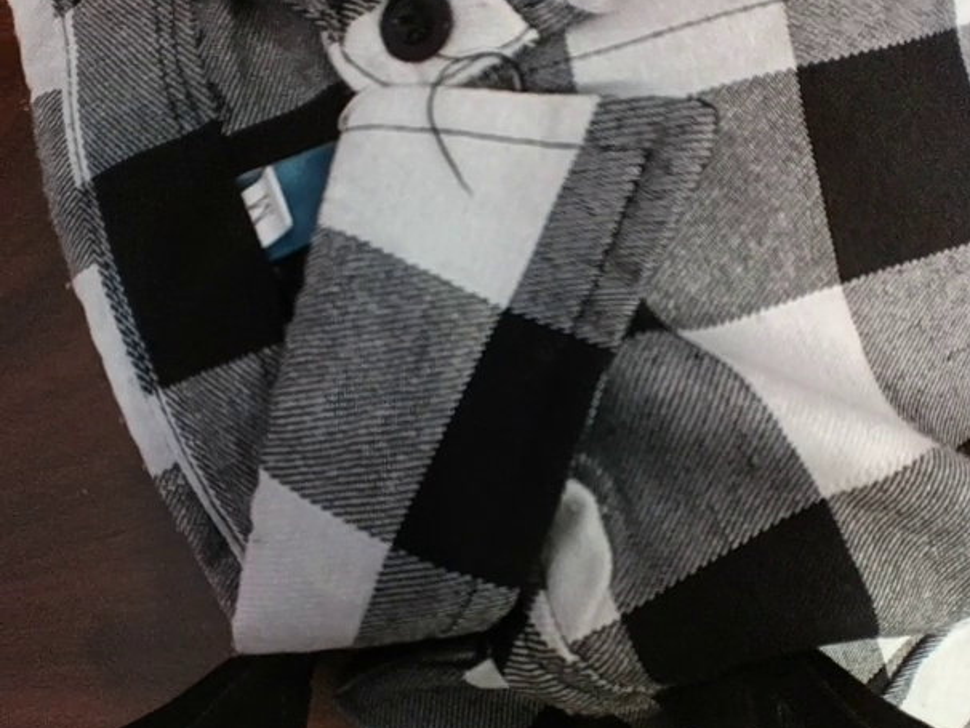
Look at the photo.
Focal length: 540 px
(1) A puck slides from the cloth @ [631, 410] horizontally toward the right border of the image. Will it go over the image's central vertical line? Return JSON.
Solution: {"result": "no"}
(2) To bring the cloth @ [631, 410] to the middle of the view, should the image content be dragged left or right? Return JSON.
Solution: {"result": "left"}
